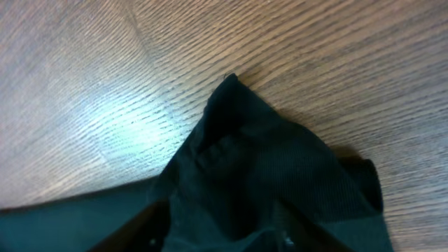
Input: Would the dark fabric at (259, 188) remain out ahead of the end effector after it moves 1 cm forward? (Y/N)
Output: Y
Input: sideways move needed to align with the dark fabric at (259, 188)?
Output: 2.1 cm right.
